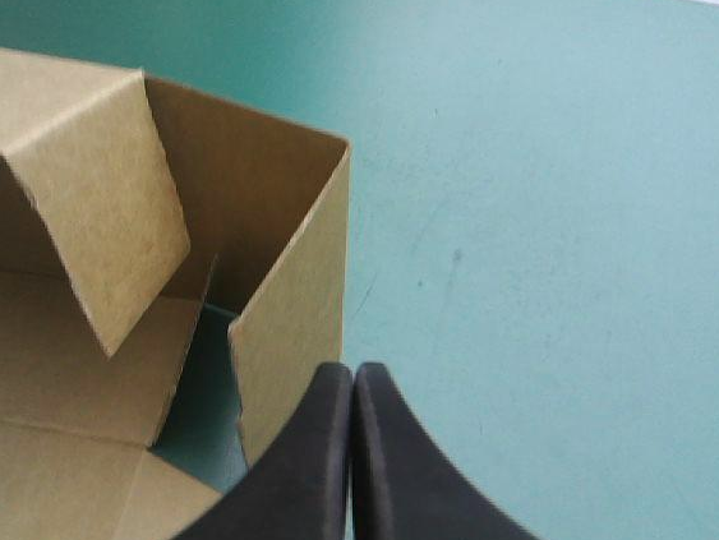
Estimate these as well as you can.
### Estimate the extra distance from the camera to the spot at pixel [170, 86] compared with the spot at pixel [410, 433].
About 17.8 centimetres

### Estimate the extra distance from the camera to the spot at pixel [699, 345] compared with the spot at pixel [130, 452].
About 5.6 centimetres

### Estimate the extra distance from the camera to the spot at pixel [263, 41] compared with the spot at pixel [213, 425].
About 18.1 centimetres

### So how far away from us is the spot at pixel [650, 35] in this picture?
About 59.5 centimetres

### Let me check the distance from the spot at pixel [699, 345] to the spot at pixel [170, 86].
About 37.0 centimetres

